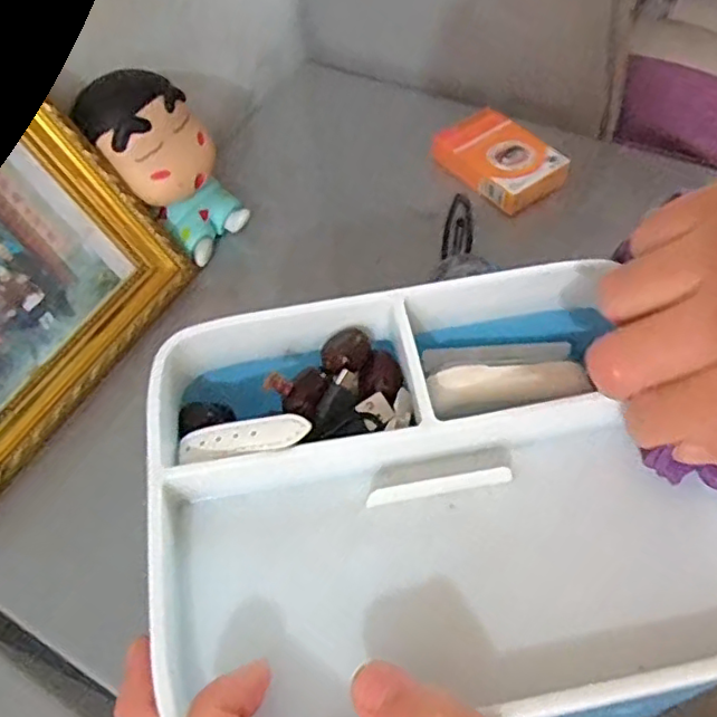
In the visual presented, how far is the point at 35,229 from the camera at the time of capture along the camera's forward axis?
1.285ft

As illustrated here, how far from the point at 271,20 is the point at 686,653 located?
53.7 cm

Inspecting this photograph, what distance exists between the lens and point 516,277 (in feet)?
0.913

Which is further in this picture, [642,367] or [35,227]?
[35,227]

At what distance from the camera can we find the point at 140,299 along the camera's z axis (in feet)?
1.424

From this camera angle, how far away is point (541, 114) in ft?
1.762

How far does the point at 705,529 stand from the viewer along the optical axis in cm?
23.1

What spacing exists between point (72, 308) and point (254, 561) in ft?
0.784

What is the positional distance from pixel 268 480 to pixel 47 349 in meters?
0.217

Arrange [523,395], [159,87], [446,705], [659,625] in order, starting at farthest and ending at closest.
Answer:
[159,87]
[523,395]
[659,625]
[446,705]

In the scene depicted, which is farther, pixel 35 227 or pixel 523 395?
pixel 35 227

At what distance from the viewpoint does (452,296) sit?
0.278 m

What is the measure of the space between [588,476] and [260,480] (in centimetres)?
11.9

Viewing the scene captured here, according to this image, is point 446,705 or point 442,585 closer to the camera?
point 446,705

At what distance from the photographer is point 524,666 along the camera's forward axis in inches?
8.39

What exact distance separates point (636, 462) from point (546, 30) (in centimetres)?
36.4

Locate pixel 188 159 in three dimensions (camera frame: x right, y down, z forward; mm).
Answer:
(-108, -127, 431)

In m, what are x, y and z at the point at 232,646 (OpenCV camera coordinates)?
(-0.041, 0.093, 0.221)

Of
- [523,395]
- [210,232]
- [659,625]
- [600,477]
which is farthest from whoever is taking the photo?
[210,232]

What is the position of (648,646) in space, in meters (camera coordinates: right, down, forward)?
(0.092, 0.092, 0.216)

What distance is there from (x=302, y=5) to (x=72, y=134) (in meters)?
0.273

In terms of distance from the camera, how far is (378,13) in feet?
1.778

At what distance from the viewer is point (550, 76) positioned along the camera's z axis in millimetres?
510
